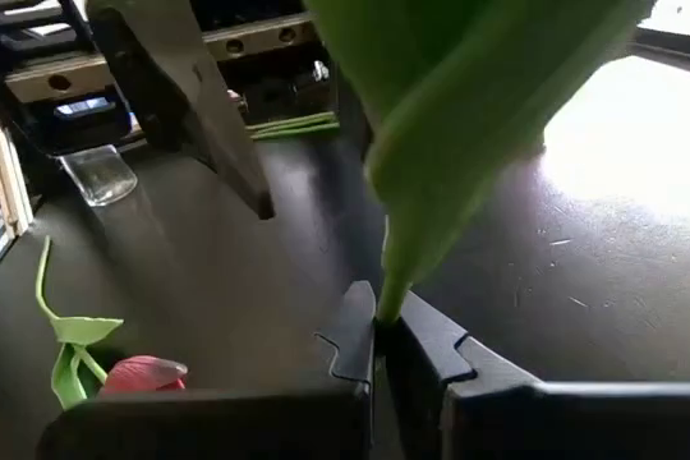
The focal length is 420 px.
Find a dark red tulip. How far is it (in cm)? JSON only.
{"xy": [142, 372], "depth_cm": 21.1}
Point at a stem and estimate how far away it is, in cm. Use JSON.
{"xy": [93, 366], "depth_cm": 24.4}
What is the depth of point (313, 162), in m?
0.428
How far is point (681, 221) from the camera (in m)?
0.250
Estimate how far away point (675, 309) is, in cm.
20.5
